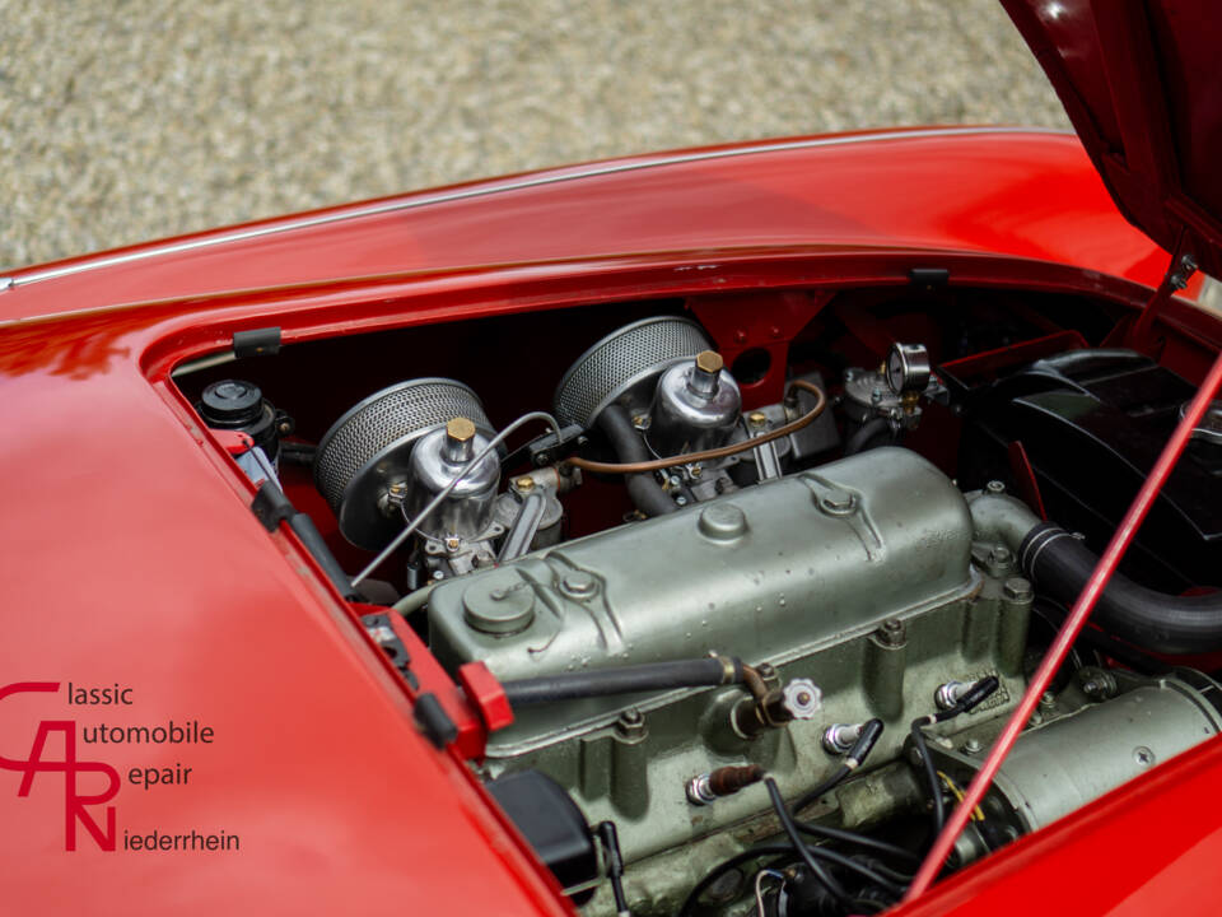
The range from the camera to the chrome air filter seen at column 385, row 451 is 1.6 metres.
The black radiator hose seen at column 625, row 679 appears at a camera distance of 1.3 metres.
